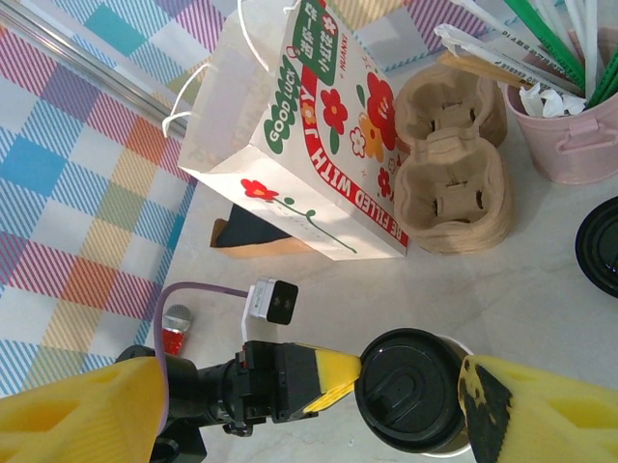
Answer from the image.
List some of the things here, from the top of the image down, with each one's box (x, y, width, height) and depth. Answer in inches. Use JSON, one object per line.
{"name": "green straw", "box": [505, 0, 80, 89], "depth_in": 13.1}
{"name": "pink bucket", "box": [506, 29, 112, 155], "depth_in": 12.9}
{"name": "cardboard cup holder", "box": [395, 66, 120, 188], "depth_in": 16.0}
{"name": "black cup lid", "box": [576, 198, 42, 99], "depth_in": 12.7}
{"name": "black cup lid", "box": [355, 329, 109, 124], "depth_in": 10.9}

